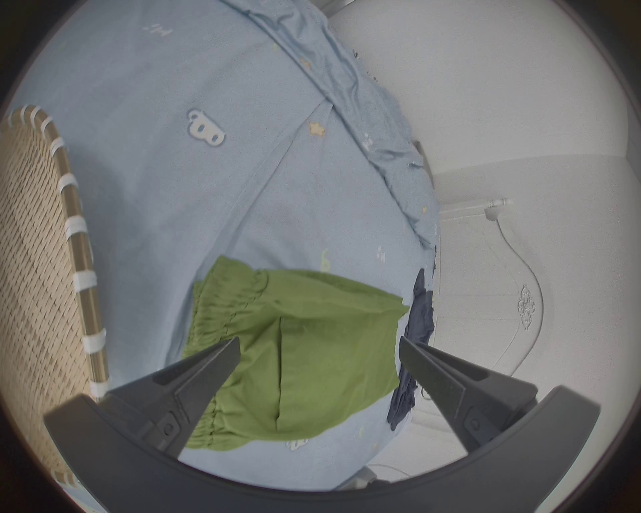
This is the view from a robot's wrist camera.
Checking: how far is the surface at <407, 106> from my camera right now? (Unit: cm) 93.4 centimetres
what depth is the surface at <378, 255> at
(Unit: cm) 40.0 centimetres
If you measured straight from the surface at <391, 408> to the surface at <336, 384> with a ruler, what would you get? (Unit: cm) 48.2 centimetres
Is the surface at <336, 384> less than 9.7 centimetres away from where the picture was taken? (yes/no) No
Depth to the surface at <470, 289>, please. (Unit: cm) 78.6 centimetres
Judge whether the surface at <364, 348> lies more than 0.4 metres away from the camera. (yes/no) No
